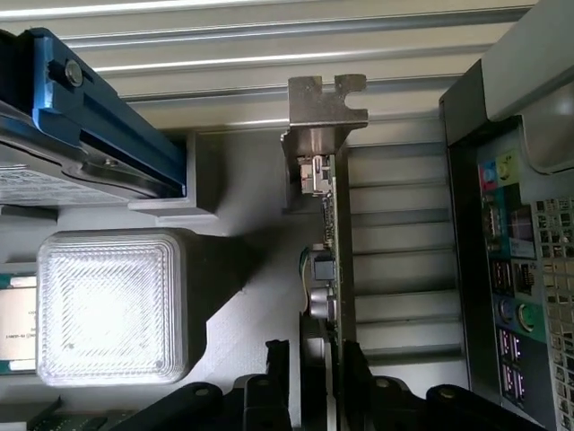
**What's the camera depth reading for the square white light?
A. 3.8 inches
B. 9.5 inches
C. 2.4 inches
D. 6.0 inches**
C

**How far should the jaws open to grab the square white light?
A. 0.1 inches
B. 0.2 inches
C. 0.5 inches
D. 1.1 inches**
D

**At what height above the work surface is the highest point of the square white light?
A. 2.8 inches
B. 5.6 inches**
B

